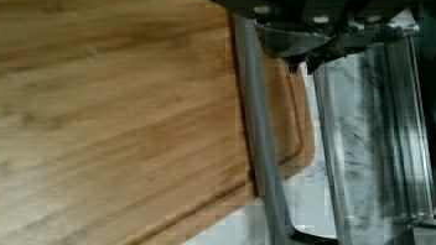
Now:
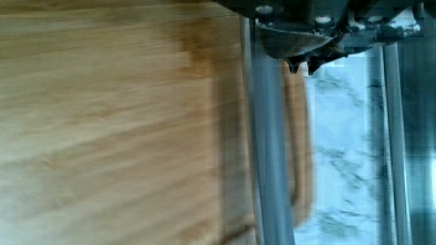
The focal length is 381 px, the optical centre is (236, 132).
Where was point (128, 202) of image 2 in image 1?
[195, 152]
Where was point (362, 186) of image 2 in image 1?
[359, 142]
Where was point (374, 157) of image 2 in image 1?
[367, 121]
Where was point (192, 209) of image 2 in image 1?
[233, 157]
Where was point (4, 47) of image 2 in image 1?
[124, 69]
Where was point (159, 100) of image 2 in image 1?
[207, 91]
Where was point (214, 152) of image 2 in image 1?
[244, 121]
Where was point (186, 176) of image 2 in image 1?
[227, 136]
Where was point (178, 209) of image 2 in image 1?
[225, 156]
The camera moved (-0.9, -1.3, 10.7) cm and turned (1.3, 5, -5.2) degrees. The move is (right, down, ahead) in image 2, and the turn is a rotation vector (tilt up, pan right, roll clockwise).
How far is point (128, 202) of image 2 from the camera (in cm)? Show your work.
Same point in image 1: (195, 152)
Lens distortion: small
Corrected for the turn = (195, 152) rotated by (-1.3, -5, 5.2) degrees = (159, 156)
Shift in y = 156 - 202 = -46 px
Pixels from centre = 156 - 132 = 24 px
Depth = (focal length × move down - pixels from centre × move ahead) / shift = (381 × (-1.3) - 24 × 10.7) / (-46) = (-495.3 - 256.8) / (-46) = -752.1 / (-46) = 16.4 cm
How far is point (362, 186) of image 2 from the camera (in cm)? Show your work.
Same point in image 1: (359, 142)
Lens distortion: small
Corrected for the turn = (359, 142) rotated by (-1.3, -5, 5.2) degrees = (322, 160)
Shift in x = 322 - 362 = -40 px
Pixels from centre = 322 - 236 = 86 px
Depth = (focal length × move right - pixels from centre × move ahead) / shift = (381 × (-0.9) - 86 × 10.7) / (-40) = (-342.9 - 920.2) / (-40) = -1263.1 / (-40) = 31.6 cm
